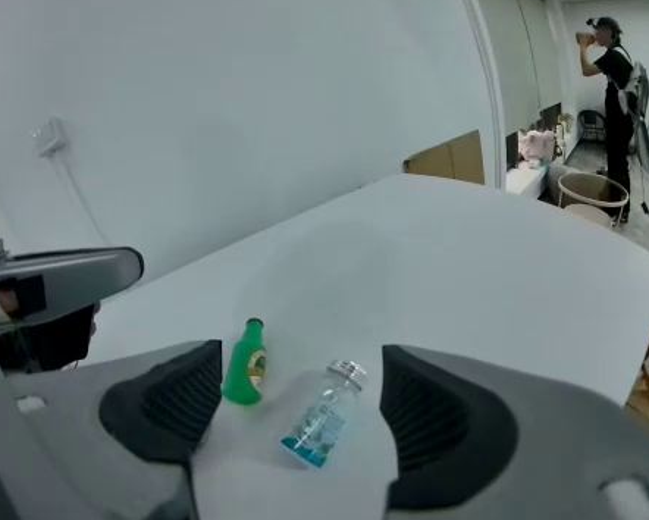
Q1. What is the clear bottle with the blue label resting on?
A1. It is lying on the white table.

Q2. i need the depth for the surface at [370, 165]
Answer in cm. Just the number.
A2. 74.3

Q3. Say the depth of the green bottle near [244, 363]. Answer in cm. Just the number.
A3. 18.8

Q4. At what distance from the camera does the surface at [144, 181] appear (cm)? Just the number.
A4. 45.0

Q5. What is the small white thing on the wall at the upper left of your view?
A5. It looks like a plug in a wall outlet, with a white cord hanging from it.

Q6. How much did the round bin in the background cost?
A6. I can't tell its price.

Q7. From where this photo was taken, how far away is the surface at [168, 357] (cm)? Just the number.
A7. 6.2

